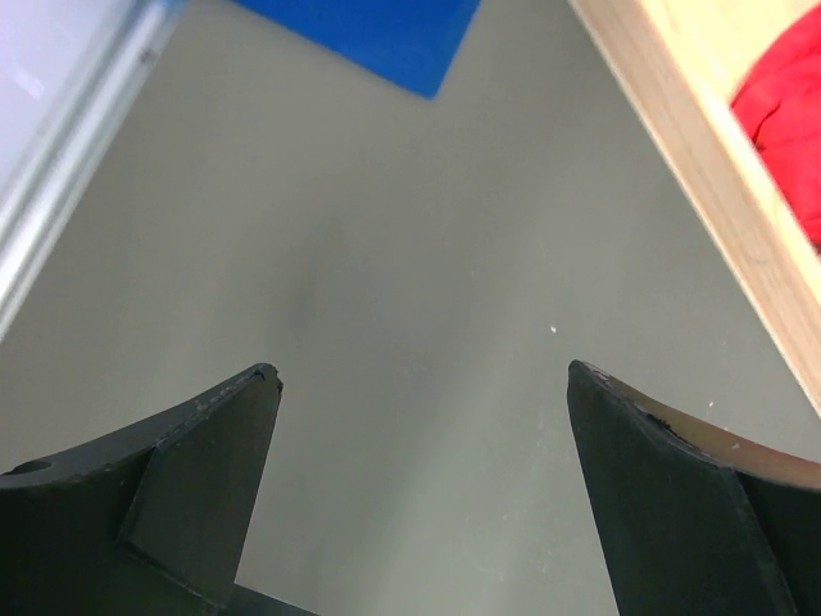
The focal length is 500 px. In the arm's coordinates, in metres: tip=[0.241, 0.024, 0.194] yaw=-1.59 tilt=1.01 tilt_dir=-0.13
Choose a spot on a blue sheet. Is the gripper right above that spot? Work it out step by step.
Blue sheet: at (403, 39)
Where the gripper would land: (376, 374)
Error right in the picture ≈ 0.017 m
Error up in the picture ≈ 0.232 m
Picture right, in the arm's axes = (cos(yaw), sin(yaw)) = (cos(-1.59), sin(-1.59)) = (-0.019, -1.000)
Picture up, in the arm's axes = (-sin(yaw), cos(yaw)) = (1.000, -0.019)
Move = error right · picture right + error up · picture up = 0.017 · (-0.019, -1.000) + 0.232 · (1.000, -0.019) = (0.232, -0.021) m
Target = tip + move = (0.241, 0.024) + (0.232, -0.021) = (0.473, 0.003) m
Length of the move = √(0.232² + (-0.021)²) = 0.233 m
Lined up (within 0.02 m)? 0.233 ≥ 0.02, so no
